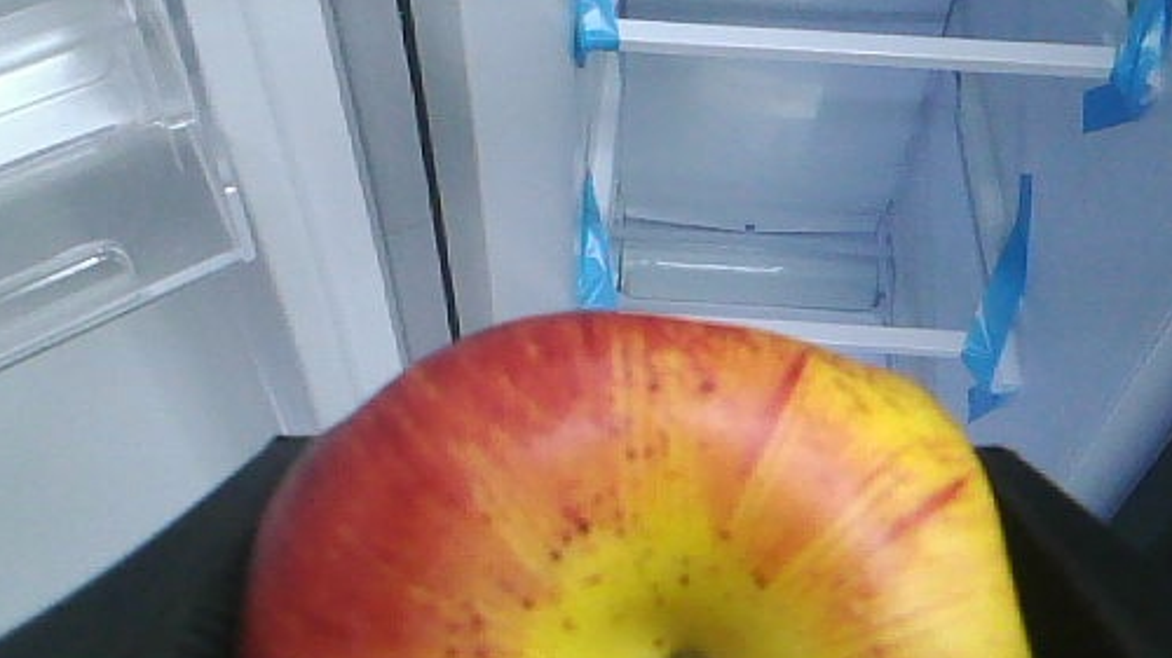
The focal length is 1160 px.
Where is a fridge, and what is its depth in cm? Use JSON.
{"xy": [341, 45], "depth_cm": 35.6}
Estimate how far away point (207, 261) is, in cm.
24.9
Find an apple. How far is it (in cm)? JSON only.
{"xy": [622, 577], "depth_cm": 8.4}
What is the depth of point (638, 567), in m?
0.084
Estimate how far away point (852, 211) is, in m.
1.147
